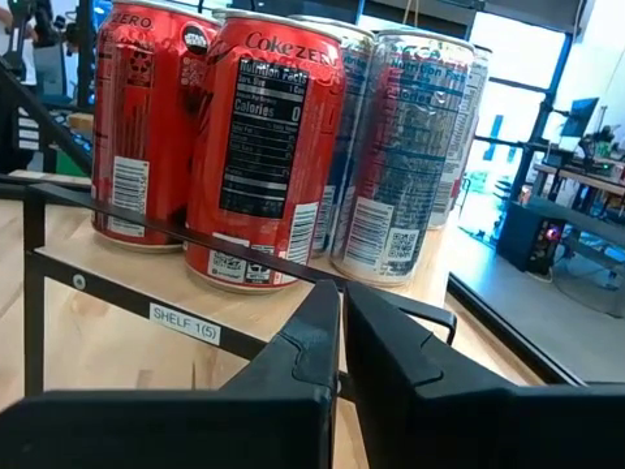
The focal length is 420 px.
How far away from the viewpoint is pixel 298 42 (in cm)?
17.1

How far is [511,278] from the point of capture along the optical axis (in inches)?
121.99

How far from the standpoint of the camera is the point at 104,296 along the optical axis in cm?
20.1

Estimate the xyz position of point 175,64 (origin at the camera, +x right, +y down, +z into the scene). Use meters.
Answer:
(-0.063, -0.078, 0.192)

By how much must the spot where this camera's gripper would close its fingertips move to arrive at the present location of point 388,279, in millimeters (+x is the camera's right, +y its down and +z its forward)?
(35, 9, 143)

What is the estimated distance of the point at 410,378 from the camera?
0.201ft

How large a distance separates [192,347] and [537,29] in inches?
191.40

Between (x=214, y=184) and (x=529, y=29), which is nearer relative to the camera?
(x=214, y=184)

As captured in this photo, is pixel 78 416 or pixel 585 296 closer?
pixel 78 416

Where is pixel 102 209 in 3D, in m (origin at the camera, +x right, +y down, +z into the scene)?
(-0.103, -0.013, 0.207)

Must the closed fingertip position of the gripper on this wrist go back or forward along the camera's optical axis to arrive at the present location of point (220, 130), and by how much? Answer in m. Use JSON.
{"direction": "forward", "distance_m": 0.070}

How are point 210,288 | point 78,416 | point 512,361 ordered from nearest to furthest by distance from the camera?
point 78,416 < point 210,288 < point 512,361

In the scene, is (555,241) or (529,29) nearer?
(555,241)

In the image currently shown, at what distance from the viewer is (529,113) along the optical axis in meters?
4.225

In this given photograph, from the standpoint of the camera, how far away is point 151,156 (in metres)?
0.203

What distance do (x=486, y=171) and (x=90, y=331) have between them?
457.2 centimetres

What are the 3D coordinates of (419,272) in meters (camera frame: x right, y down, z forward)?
(0.071, 0.025, 0.281)

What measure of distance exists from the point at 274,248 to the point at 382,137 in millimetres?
87

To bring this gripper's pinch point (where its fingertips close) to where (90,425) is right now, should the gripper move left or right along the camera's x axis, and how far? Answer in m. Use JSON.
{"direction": "left", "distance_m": 0.028}

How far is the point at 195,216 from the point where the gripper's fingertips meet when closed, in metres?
0.113

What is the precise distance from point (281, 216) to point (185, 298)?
0.059 meters

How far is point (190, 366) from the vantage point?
1.161 ft

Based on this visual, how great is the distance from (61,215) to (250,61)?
0.538 metres

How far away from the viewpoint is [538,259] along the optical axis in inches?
133.27

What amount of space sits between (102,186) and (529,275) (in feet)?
11.483

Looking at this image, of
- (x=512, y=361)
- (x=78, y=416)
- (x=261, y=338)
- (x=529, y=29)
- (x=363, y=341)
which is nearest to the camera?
(x=78, y=416)

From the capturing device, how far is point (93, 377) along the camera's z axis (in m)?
0.322
